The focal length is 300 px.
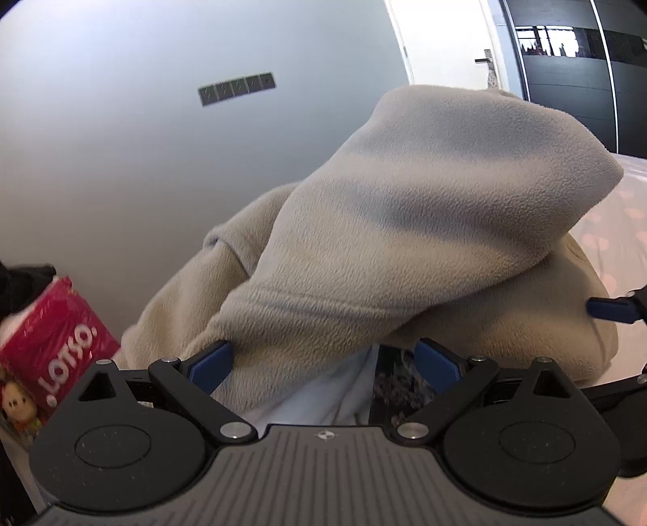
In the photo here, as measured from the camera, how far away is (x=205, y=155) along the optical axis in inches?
41.50

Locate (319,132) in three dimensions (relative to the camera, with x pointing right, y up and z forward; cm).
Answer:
(-3.6, 71.5, 142.1)

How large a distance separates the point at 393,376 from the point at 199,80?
4.069 feet

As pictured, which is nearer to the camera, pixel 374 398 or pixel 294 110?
pixel 374 398

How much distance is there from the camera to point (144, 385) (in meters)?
0.08

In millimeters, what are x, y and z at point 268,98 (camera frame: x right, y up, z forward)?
(-260, 782, 1181)

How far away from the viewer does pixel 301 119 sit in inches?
52.38

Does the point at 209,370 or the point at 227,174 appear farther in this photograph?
the point at 227,174

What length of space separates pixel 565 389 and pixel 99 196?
3.815ft

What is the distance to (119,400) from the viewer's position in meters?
0.06

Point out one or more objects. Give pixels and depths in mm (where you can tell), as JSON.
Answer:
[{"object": "beige fleece garment", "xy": [404, 211]}, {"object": "grey wall", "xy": [121, 162], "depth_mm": 828}, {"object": "small doll", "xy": [20, 405]}]

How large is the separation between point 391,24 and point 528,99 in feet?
3.78

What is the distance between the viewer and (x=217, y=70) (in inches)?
38.49

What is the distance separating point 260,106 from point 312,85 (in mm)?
351

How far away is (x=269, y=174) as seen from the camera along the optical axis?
1280 millimetres

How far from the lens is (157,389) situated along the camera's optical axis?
0.269 ft

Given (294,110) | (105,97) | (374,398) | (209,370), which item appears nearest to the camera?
(209,370)

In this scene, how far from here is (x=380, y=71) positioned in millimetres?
1660
